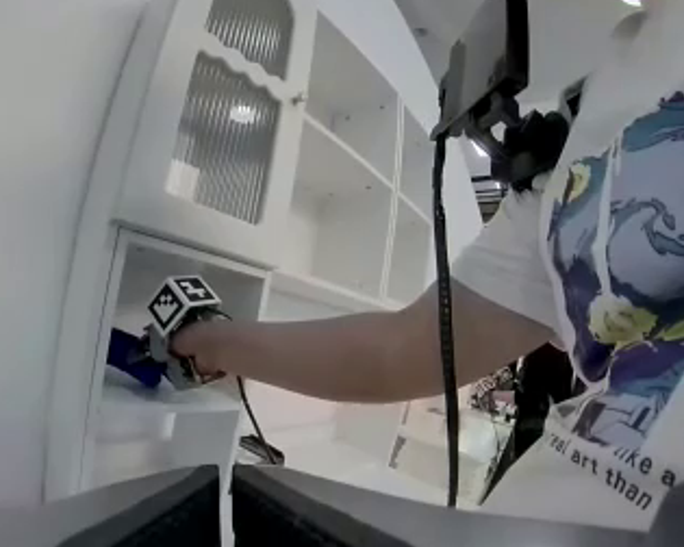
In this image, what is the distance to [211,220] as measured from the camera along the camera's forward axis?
1.486 feet

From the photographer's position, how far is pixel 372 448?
1126mm

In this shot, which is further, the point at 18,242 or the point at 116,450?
the point at 116,450

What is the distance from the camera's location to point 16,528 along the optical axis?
3.5 centimetres

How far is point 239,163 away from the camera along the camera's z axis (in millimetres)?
507

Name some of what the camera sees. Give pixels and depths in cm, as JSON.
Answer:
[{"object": "cloth", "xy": [127, 359], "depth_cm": 44.4}, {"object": "shelf", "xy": [168, 404], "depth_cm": 42.0}]

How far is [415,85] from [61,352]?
1.848 meters

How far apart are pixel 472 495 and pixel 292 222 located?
146.6cm

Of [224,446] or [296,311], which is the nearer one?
[224,446]

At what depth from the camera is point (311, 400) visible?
1069 mm

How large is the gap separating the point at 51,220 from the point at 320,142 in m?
0.566

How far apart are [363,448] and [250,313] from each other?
32.83 inches

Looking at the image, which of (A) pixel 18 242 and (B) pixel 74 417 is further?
(A) pixel 18 242

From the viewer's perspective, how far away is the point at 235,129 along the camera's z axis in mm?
498

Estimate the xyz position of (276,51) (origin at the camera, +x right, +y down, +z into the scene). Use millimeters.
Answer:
(-96, -424, 565)

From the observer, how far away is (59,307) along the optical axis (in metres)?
0.423

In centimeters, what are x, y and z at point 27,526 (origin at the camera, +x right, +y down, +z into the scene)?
(-6.6, 5.8, 3.8)

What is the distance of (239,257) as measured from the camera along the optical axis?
0.505m
